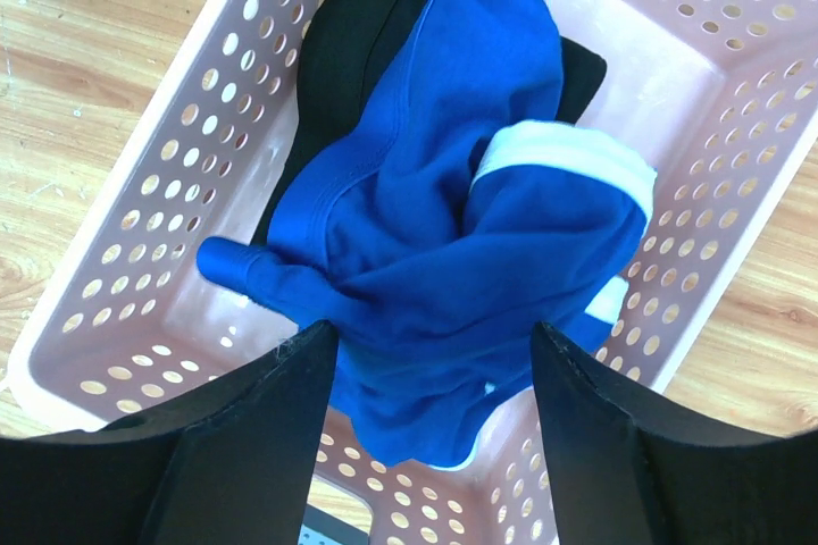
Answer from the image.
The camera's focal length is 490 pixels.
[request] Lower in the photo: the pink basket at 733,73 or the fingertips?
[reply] The fingertips
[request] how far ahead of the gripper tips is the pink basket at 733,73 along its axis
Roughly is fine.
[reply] 16cm
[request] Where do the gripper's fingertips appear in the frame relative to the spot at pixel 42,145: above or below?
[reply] Below
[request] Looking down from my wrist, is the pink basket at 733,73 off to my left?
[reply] No
